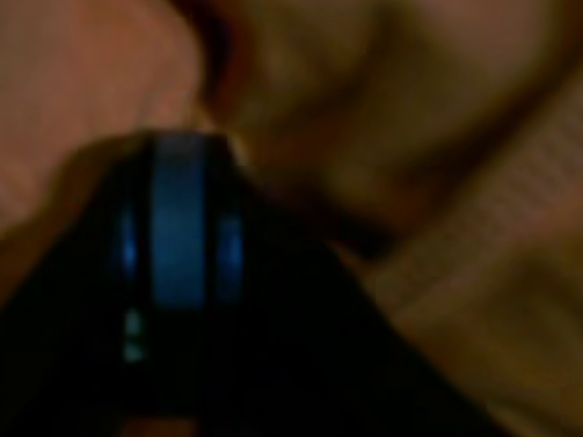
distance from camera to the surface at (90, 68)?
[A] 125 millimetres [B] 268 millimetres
A
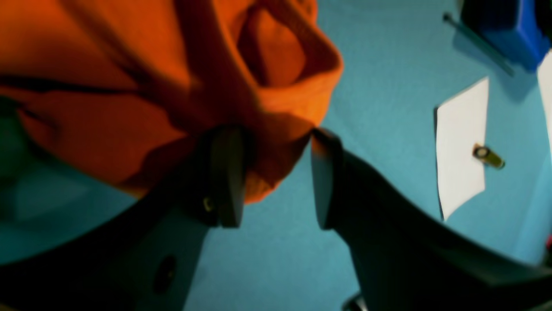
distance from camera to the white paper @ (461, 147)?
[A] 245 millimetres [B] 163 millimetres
A
